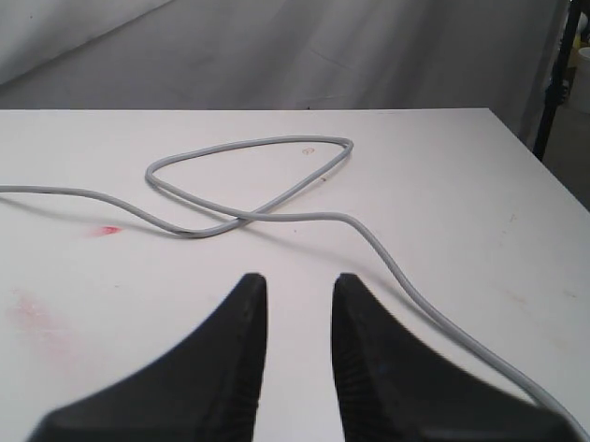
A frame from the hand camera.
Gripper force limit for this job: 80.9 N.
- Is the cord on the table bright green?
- No, the cord is grey.
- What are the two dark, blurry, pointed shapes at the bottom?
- They look like the fingers of the gripper.
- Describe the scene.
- A pale tabletop with a few reddish marks has a grey cord lying across it in a loose loop. Two dark gripper fingers point in from the bottom edge. Behind the table is a plain grey backdrop, with a dark upright object at the right.
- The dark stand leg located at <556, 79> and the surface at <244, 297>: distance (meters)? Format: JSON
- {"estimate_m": 1.007}
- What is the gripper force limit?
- 80.9 N
